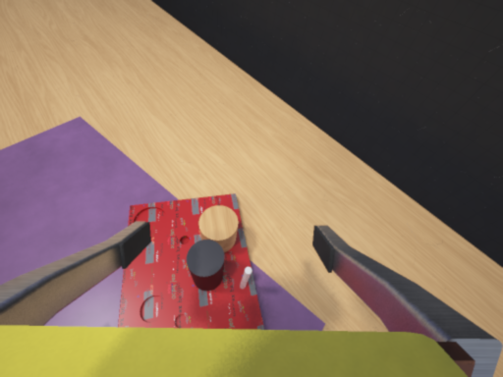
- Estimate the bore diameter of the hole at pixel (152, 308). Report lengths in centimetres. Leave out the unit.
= 2.6
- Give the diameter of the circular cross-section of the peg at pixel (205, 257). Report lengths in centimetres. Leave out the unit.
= 3.6
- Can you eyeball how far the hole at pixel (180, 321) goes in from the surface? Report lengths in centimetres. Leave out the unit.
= 0.4
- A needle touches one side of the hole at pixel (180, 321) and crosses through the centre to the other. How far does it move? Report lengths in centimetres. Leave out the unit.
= 1.3
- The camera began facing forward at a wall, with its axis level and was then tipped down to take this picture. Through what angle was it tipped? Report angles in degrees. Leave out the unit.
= 54
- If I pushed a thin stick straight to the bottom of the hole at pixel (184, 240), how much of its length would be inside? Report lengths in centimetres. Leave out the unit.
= 0.8
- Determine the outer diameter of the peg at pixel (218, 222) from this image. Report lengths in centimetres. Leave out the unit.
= 4.5
